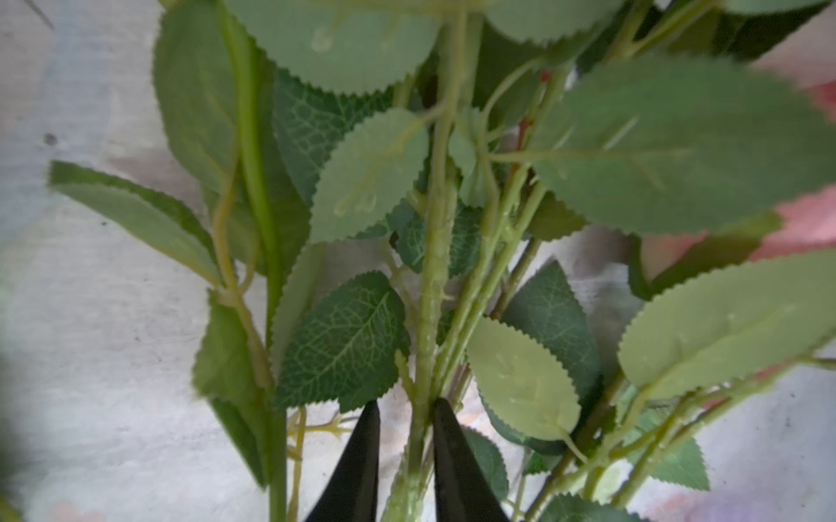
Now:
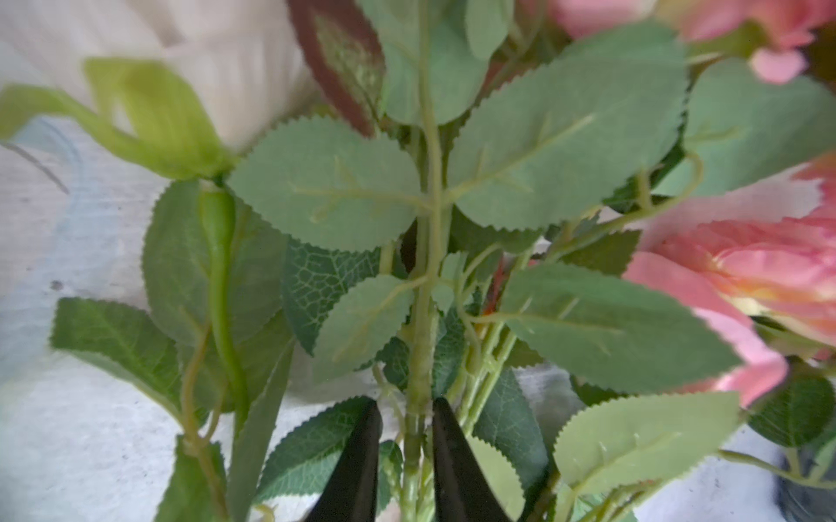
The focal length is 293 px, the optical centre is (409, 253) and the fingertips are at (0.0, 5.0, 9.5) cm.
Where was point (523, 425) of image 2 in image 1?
[573, 332]
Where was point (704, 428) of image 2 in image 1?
[825, 299]
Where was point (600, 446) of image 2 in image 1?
[679, 338]
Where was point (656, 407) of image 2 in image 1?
[763, 276]
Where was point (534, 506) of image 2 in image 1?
[587, 420]
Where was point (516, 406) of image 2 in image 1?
[566, 311]
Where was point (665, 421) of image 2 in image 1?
[774, 293]
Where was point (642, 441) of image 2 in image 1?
[738, 323]
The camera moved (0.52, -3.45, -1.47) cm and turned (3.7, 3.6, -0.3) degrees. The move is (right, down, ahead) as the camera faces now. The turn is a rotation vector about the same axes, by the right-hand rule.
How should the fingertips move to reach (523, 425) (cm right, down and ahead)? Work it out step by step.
Same point in image 1: (573, 332)
Lens distortion: small
Corrected for the turn = (573, 332) rotated by (-3.7, -3.6, 0.3) degrees = (552, 351)
Parallax in y = 351 − 425 = -74 px
Pixels from centre = 351 − 253 = 98 px
Depth = (focal length × move down − pixels from centre × move ahead) ÷ parallax = (293 × (-3.45) − 98 × (-1.47)) ÷ (-74) = (-1010.85 − (-144.06)) ÷ (-74) = -866.79 ÷ (-74) = 11.7 cm
Right of the camera ≈ 4.6 cm
Down from the camera ≈ 6.5 cm
From the fingertips = (right, down, depth) − fingertips = (4.6, 6.5, 11.7) − (0.0, 5.0, 9.5) = (4.6, 1.5, 2.2) cm
Between the fingers? no
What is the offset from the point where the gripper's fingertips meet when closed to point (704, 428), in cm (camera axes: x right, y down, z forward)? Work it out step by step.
Same point in image 1: (825, 299)
Lens distortion: small
Corrected for the turn = (825, 299) rotated by (-3.7, -3.6, 0.3) degrees = (778, 316)
Parallax in y = 316 − 428 = -112 px
Pixels from centre = 316 − 253 = 63 px
Depth = (focal length × move down − pixels from centre × move ahead) ÷ parallax = (293 × (-3.45) − 63 × (-1.47)) ÷ (-112) = (-1010.85 − (-92.61)) ÷ (-112) = -918.24 ÷ (-112) = 8.2 cm
Right of the camera ≈ 8.3 cm
Down from the camera ≈ 4.6 cm
From the fingertips = (right, down, depth) − fingertips = (8.3, 4.6, 8.2) − (0.0, 5.0, 9.5) = (8.3, -0.4, -1.3) cm
Between the fingers? no
